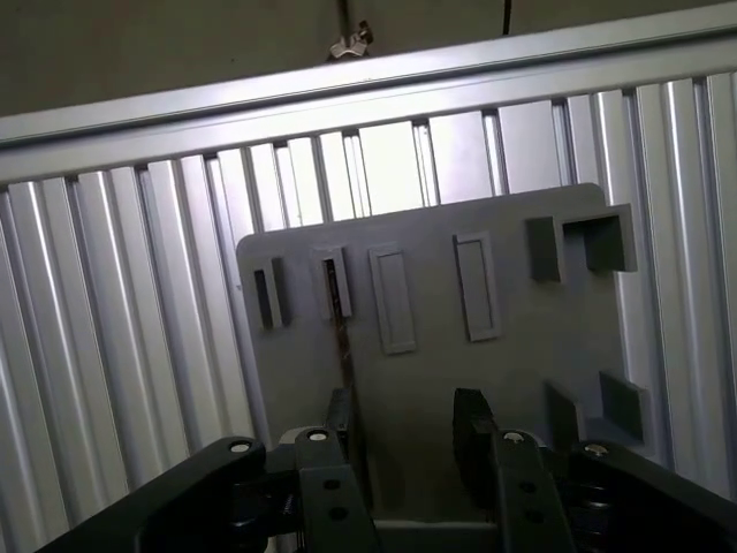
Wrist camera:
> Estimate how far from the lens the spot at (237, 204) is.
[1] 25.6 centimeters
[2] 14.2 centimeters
[1] 25.6 centimeters
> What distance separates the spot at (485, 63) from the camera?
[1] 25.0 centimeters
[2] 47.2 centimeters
[1] 25.0 centimeters
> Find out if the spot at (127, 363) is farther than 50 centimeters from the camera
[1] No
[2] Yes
[1] No
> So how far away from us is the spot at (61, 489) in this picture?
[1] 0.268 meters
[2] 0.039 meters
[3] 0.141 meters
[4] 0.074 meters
[1] 0.268 meters
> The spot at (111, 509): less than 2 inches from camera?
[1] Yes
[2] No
[2] No
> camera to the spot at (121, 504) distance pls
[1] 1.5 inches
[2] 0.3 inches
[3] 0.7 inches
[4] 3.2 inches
[4] 3.2 inches
